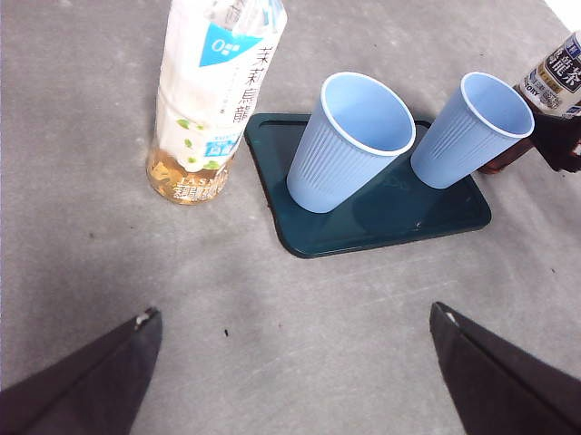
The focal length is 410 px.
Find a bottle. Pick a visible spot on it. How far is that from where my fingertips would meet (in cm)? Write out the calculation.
Where the fingertips would meet: pixel (300, 316), depth ≈ 12.3 cm
Bottle: pixel (221, 41), depth ≈ 21.8 cm
Ahead = object depth − fingertip depth = 21.8 − 12.3 = 9.5 cm
Right of the fingertips ≈ -4.1 cm
Down from the fingertips ≈ -12.3 cm
Straight-line distance = √(ahead² + right² + down²) = √(9.5² + (-4.1)² + (-12.3)²) = 16.1 cm
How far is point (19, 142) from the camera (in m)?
0.321
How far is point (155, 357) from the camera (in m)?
0.118
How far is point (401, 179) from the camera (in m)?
0.457
